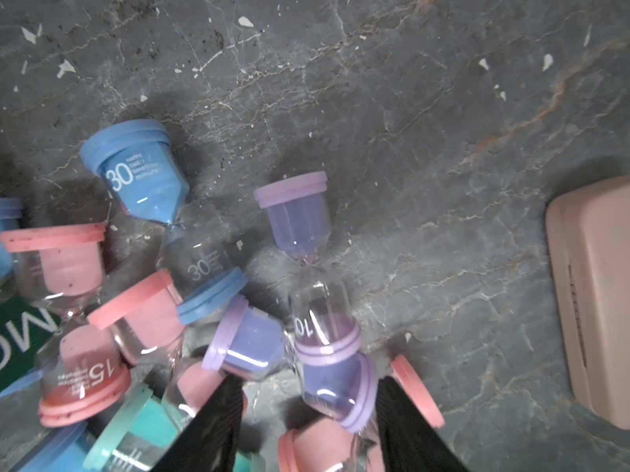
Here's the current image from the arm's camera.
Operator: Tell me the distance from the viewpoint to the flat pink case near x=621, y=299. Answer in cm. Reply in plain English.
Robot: The camera is separated from the flat pink case near x=621, y=299 by 17.6 centimeters.
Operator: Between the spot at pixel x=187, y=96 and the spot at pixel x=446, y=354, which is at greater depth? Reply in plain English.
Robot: Of the spot at pixel x=187, y=96 and the spot at pixel x=446, y=354, the one with the larger depth is the spot at pixel x=446, y=354.
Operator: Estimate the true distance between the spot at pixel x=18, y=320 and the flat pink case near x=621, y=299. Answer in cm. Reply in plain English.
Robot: The spot at pixel x=18, y=320 and the flat pink case near x=621, y=299 sit about 37.0 centimeters from each other.
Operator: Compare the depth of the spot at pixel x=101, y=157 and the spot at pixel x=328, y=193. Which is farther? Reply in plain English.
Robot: Comparing the spot at pixel x=101, y=157 with the spot at pixel x=328, y=193, the object at greater depth is the spot at pixel x=328, y=193.
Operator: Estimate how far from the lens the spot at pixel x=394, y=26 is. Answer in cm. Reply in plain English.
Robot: From where the picture was taken, the spot at pixel x=394, y=26 is about 17.3 centimeters away.
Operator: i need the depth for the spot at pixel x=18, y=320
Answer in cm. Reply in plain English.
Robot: The camera is separated from the spot at pixel x=18, y=320 by 14.7 centimeters.
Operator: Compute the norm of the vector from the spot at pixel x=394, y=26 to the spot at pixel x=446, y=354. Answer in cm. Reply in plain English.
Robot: Measured point to point, the spot at pixel x=394, y=26 and the spot at pixel x=446, y=354 are 22.1 centimeters apart.
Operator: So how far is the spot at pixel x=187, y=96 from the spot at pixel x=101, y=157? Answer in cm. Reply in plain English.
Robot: The distance separating the spot at pixel x=187, y=96 and the spot at pixel x=101, y=157 is roughly 6.3 centimeters.
